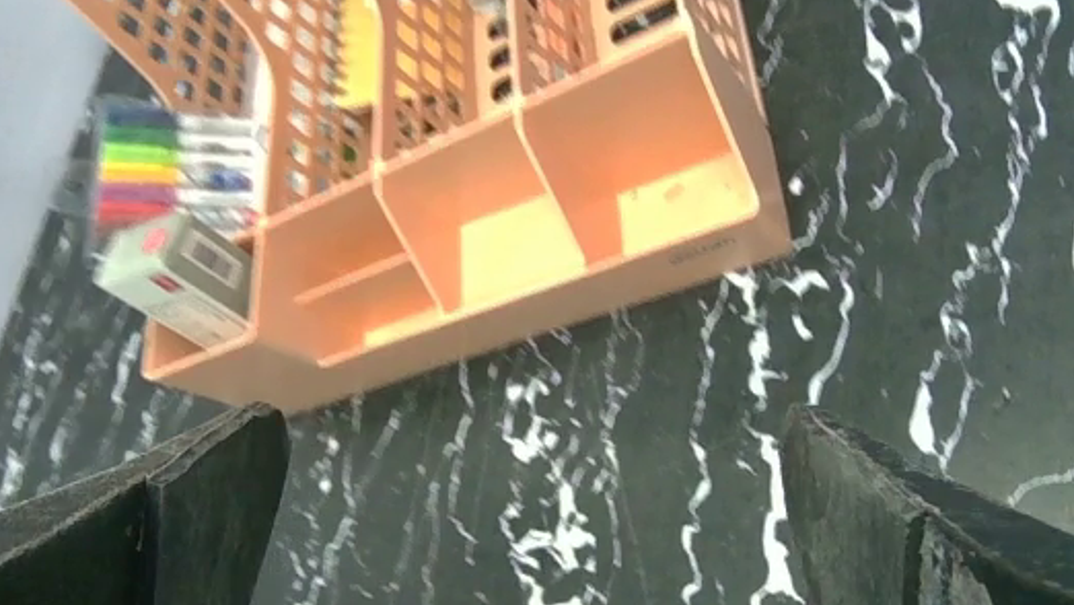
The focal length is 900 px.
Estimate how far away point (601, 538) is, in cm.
39.5
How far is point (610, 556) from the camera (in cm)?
38.9
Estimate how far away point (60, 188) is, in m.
0.796
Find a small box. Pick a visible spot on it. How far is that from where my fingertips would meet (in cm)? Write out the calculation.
Where the fingertips would meet: pixel (526, 425), depth ≈ 14.9 cm
Small box: pixel (175, 268), depth ≈ 41.8 cm
Ahead = object depth − fingertip depth = 41.8 − 14.9 = 26.9 cm
Right of the fingertips ≈ -17.9 cm
Down from the fingertips ≈ -4.2 cm
Straight-line distance = √(ahead² + right² + down²) = √(26.9² + (-17.9)² + (-4.2)²) = 32.6 cm
